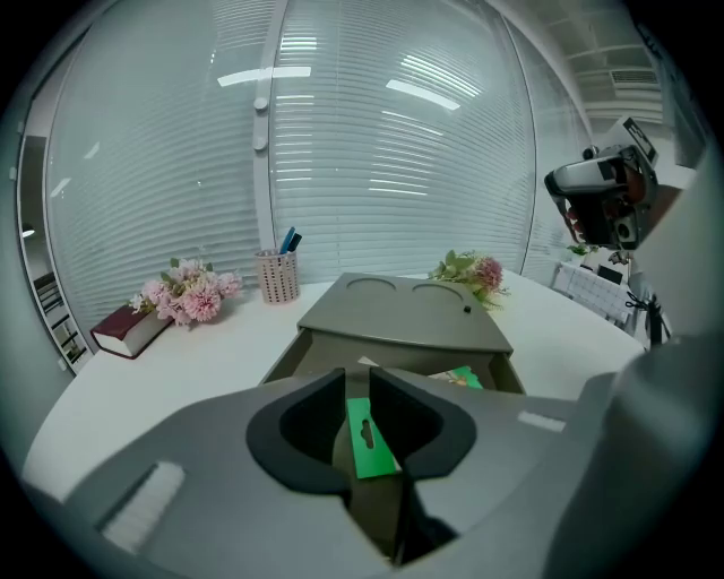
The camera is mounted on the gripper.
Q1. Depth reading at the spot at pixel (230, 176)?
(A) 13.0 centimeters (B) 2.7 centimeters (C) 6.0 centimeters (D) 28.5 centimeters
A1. (D) 28.5 centimeters

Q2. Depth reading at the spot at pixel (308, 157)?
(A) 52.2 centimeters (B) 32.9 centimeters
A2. (B) 32.9 centimeters

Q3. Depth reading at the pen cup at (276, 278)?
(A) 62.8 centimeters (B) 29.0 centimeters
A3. (B) 29.0 centimeters

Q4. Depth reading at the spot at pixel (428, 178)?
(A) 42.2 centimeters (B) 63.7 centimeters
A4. (A) 42.2 centimeters

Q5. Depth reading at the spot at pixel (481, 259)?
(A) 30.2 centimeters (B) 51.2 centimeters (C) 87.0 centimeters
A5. (A) 30.2 centimeters

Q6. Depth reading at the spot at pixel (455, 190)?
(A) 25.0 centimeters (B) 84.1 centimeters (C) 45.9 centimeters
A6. (C) 45.9 centimeters

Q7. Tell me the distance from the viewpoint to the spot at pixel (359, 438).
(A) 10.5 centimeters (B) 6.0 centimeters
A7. (A) 10.5 centimeters

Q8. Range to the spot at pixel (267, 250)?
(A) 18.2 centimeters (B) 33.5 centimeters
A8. (B) 33.5 centimeters

